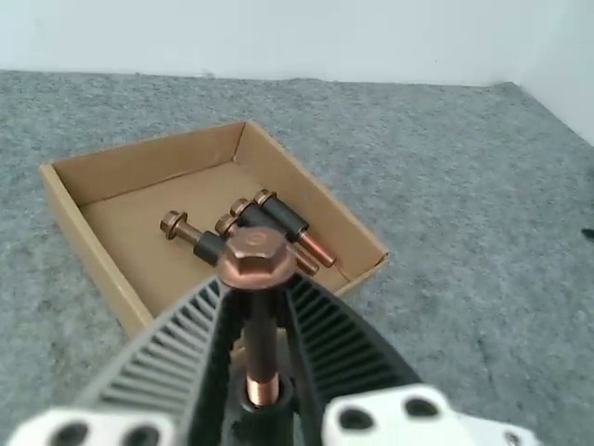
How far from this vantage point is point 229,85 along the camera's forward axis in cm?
49.6

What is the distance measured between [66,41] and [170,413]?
0.453 metres

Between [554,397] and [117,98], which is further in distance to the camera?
[117,98]

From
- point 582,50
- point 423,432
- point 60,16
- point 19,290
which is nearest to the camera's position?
point 423,432

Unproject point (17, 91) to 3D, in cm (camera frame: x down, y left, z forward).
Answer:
(-12.9, 26.7, 40.1)

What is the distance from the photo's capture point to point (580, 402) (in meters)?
0.300

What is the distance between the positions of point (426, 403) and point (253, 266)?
58 millimetres

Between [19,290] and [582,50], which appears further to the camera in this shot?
[582,50]

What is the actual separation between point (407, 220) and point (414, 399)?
338mm

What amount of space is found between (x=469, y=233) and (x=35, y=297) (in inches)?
14.32

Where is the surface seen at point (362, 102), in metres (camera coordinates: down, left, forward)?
(-0.161, -0.087, 0.542)

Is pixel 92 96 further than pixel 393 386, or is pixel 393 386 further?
pixel 92 96

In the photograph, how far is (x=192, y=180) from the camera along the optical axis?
0.362m

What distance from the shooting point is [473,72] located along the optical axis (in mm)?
676

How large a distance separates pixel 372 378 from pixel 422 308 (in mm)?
262

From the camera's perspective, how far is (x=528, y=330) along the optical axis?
1.108 feet

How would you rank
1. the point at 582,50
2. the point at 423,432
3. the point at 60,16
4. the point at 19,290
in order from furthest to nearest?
the point at 582,50
the point at 60,16
the point at 19,290
the point at 423,432

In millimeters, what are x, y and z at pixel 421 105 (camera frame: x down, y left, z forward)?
(-166, -173, 575)

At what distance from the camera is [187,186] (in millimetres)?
357

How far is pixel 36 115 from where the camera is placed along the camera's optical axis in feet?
1.256

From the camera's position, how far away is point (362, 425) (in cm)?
7.5

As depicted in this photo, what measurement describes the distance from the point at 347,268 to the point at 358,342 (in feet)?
0.780

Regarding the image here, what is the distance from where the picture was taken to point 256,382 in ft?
0.466
